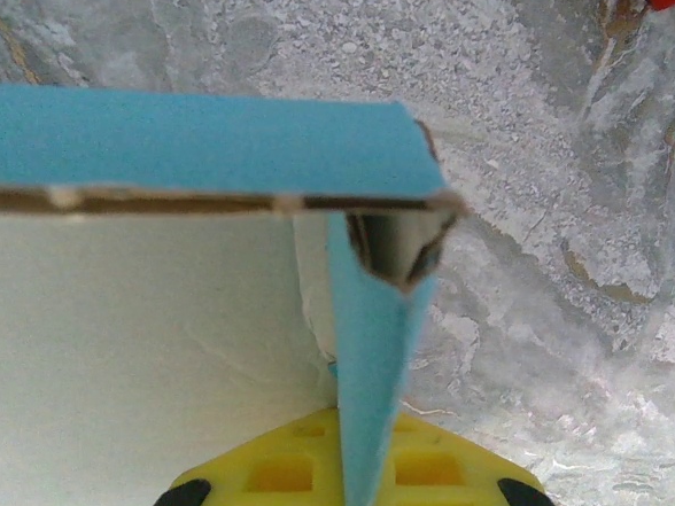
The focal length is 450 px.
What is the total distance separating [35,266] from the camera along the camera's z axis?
0.100 metres

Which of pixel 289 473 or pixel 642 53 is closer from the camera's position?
pixel 289 473

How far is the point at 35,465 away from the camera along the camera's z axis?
4.30 inches

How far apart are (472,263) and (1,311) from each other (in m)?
0.116

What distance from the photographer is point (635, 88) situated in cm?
12.6

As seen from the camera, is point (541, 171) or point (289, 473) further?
point (541, 171)

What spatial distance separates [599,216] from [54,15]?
0.484 ft

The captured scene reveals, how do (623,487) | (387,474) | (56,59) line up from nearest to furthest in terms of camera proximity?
(387,474) < (56,59) < (623,487)

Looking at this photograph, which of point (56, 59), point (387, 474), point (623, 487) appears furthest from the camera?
point (623, 487)

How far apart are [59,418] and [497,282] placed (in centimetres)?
11.9

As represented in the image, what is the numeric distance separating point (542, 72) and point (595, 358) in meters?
0.088

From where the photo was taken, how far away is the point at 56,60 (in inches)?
3.87

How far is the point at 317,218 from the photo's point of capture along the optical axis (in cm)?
10.6

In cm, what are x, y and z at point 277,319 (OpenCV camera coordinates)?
(-1.5, 1.7, 11.2)

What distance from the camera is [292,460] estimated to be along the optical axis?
0.071 m

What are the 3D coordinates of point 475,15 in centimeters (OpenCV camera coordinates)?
(3.5, -6.1, 11.4)

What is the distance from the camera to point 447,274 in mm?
124

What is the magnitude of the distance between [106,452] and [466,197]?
114 mm

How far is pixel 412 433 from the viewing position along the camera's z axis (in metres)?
0.077

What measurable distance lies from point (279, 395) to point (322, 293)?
3.0cm

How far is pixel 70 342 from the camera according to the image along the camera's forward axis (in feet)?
0.340

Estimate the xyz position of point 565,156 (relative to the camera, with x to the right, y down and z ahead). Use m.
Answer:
(0.065, -0.027, 0.125)
